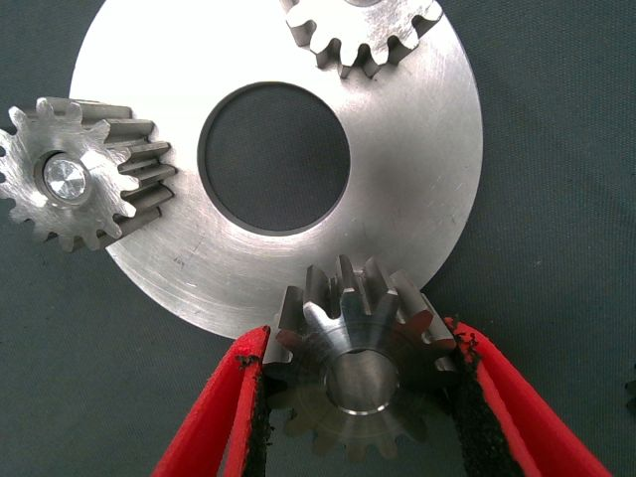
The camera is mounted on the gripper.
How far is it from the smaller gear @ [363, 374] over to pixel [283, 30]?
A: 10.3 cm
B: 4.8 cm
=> A: 10.3 cm
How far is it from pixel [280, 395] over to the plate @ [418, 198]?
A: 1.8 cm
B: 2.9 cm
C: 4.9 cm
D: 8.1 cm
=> D: 8.1 cm
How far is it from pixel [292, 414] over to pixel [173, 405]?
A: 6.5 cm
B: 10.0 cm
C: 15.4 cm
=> B: 10.0 cm
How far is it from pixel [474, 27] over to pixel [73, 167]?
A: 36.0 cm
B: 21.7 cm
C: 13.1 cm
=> C: 13.1 cm
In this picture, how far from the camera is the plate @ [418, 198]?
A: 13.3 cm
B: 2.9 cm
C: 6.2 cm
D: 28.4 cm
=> A: 13.3 cm
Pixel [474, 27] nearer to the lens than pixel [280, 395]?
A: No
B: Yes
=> A: No
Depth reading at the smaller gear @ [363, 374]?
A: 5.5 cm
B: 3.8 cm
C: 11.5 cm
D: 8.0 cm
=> D: 8.0 cm
